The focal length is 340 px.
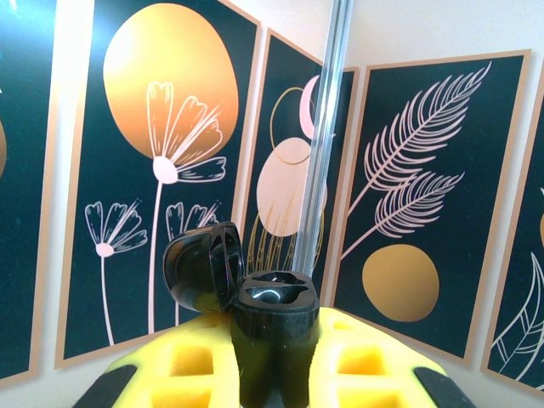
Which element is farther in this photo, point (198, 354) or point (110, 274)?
point (110, 274)

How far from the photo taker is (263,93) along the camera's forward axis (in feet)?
2.384

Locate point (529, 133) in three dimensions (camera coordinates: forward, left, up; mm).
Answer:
(622, -484, 136)

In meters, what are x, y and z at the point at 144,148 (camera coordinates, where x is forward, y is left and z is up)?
(0.541, 0.202, 0.093)

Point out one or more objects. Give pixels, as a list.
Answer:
- charging case (274,297)

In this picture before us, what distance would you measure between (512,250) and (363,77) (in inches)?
19.99

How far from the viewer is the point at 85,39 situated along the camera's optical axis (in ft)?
1.475

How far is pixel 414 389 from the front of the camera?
2.28 inches

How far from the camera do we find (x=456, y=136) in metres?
0.702

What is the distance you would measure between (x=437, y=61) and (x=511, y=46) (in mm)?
132

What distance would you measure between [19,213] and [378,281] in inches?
28.16

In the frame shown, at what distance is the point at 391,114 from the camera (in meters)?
0.791

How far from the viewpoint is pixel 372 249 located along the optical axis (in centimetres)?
81.9

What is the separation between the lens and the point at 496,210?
2.148 feet

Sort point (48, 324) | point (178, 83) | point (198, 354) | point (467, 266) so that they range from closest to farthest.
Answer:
point (198, 354)
point (48, 324)
point (178, 83)
point (467, 266)

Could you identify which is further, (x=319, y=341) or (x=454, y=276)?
(x=454, y=276)

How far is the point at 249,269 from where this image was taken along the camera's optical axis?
0.785 meters

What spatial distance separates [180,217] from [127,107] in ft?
0.685
